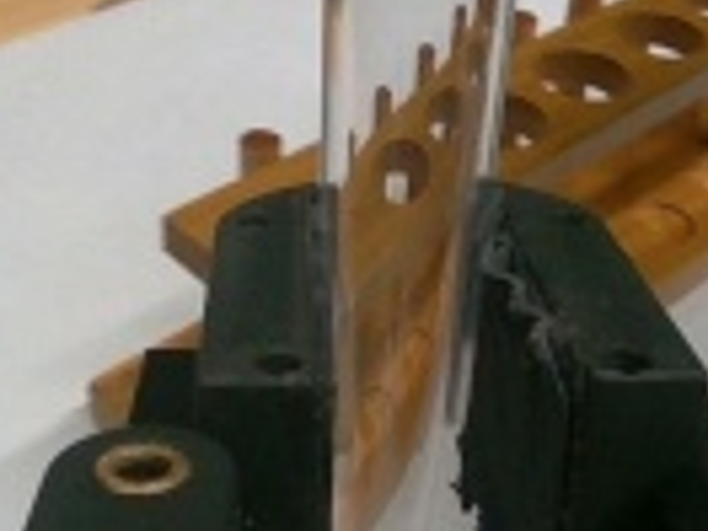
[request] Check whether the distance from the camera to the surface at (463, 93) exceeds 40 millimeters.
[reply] yes
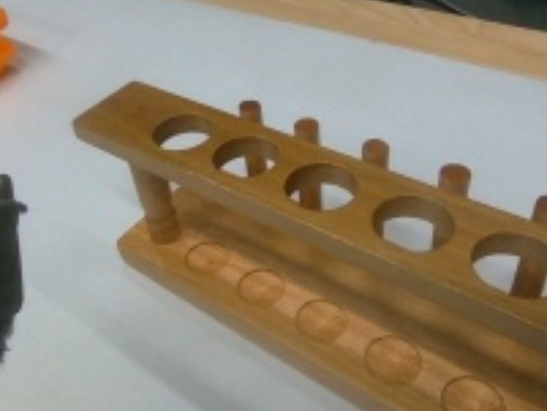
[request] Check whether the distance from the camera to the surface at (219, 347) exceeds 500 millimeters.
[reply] no
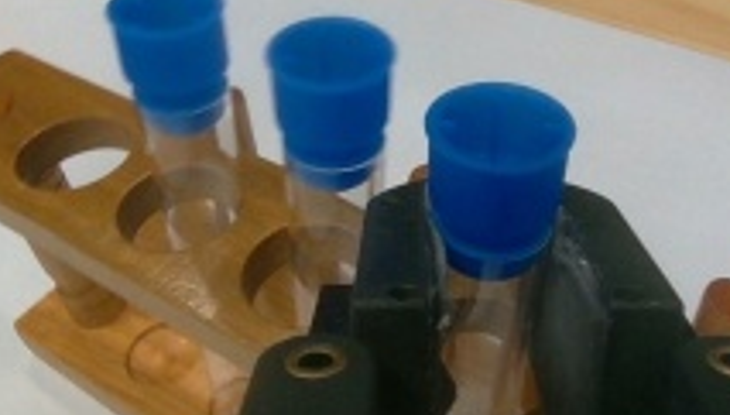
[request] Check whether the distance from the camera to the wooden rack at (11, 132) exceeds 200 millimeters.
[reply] no
